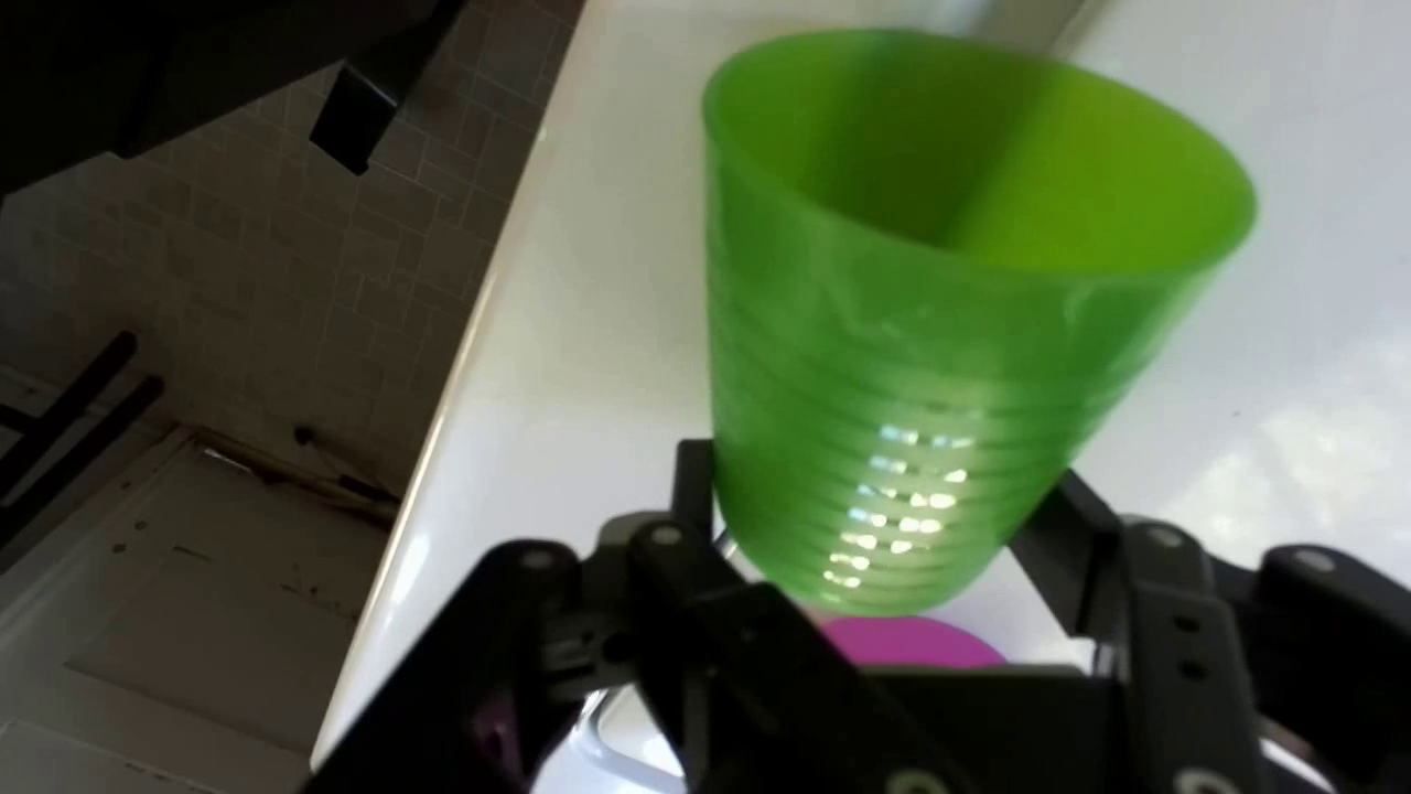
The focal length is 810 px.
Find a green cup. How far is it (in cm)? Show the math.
Pixel: (977, 216)
Opposite edges: (977, 45), (987, 563)
Size in the image = √((987 - 977)² + (563 - 45)²) = 518 px
Real size ≈ 8.8 cm
Depth = focal length × real size / size in the image = 810 × 8.8 / 518 = 13.8 cm
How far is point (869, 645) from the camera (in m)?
0.225
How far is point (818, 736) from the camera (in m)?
0.076
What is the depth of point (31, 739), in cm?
112.2
